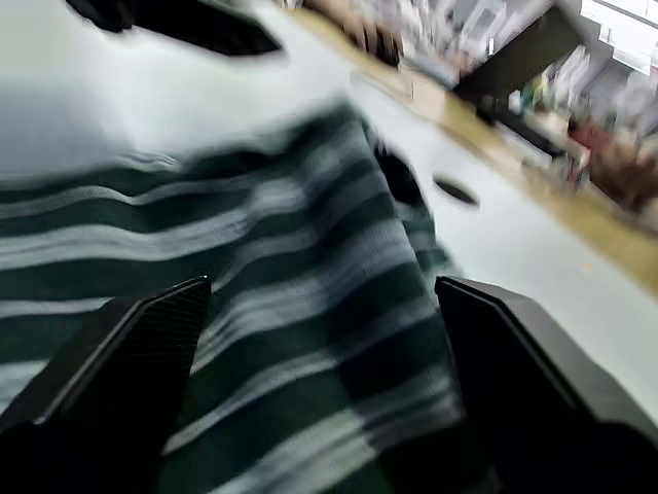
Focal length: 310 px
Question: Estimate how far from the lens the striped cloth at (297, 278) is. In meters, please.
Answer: 0.122 m

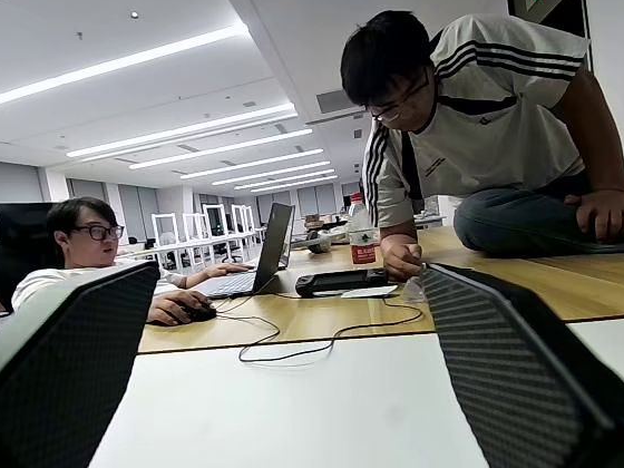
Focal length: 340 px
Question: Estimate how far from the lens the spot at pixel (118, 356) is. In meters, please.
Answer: 0.072 m

